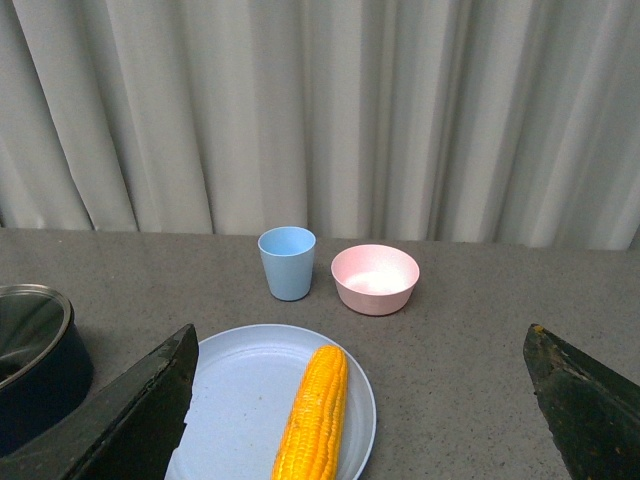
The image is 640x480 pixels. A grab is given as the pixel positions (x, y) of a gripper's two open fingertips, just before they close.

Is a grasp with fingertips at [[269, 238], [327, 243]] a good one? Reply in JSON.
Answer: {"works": false, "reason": "slips"}

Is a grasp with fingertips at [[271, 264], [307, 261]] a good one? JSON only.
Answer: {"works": false, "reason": "too_narrow"}

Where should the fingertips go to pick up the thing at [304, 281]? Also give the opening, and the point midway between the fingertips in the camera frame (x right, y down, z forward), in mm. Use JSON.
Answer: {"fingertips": [[255, 259], [320, 255]], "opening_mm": 90, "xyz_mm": [-45, 18, 554]}

